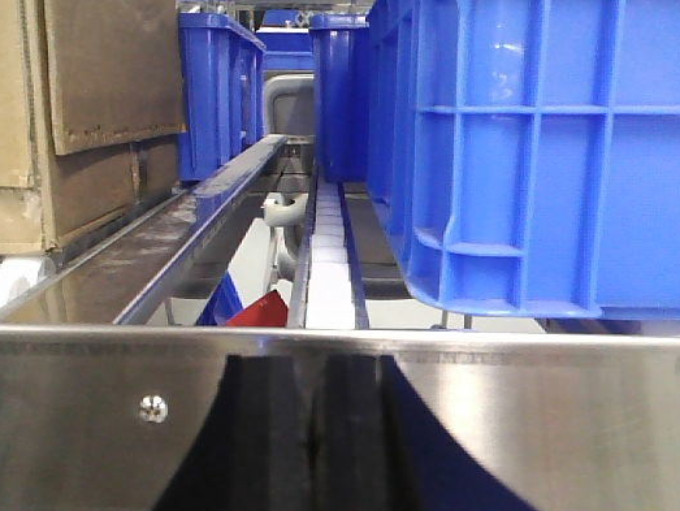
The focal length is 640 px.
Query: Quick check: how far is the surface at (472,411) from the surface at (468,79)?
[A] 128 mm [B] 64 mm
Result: A
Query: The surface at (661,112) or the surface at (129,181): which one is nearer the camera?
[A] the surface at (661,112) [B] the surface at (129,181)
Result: A
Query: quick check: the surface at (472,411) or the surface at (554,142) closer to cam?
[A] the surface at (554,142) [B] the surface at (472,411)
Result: B
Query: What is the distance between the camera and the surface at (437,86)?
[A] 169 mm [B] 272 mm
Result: B
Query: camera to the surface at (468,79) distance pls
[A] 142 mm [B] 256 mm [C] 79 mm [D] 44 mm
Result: B
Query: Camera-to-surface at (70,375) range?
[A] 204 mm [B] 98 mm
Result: A
